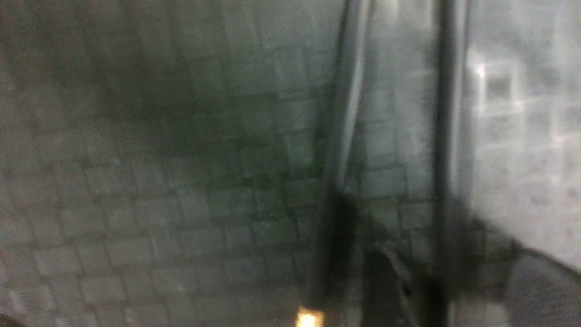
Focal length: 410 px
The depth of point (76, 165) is 0.114 meters.
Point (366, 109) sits 0.111 meters from the camera.
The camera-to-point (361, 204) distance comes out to 0.118 meters.
